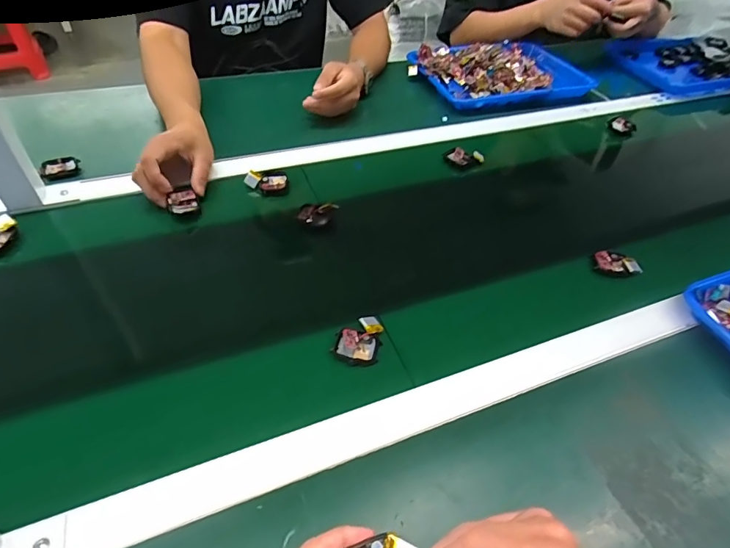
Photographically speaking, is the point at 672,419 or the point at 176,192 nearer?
the point at 672,419

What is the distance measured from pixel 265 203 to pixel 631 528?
54.7 cm

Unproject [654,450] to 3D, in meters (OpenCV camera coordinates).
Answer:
(0.258, 0.157, 0.390)

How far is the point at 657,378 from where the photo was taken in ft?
1.42

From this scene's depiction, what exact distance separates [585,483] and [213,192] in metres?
0.55

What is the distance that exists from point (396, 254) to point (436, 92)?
0.33 metres

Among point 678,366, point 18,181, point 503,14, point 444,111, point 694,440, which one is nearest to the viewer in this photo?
point 694,440

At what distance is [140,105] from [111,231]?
0.29m

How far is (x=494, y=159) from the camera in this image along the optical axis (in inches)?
48.28

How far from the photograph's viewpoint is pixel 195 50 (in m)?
0.90

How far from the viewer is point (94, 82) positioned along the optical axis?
2311 mm

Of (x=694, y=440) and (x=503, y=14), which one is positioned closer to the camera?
(x=694, y=440)

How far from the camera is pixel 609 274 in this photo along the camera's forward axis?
54.9cm

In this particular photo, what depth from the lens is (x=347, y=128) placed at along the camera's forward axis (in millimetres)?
790

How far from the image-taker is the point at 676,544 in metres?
0.35

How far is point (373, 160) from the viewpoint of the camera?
68.2cm

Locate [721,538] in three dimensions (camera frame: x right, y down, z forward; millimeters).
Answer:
(284, 210, 347)

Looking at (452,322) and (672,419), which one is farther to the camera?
(452,322)

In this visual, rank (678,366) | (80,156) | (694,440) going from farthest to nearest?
(80,156), (678,366), (694,440)

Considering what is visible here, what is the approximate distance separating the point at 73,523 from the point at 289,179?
0.45 metres

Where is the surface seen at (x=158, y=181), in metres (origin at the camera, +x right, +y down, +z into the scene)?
(-0.258, -0.116, 0.577)

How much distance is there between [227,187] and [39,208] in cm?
22.7

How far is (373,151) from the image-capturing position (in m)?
0.68
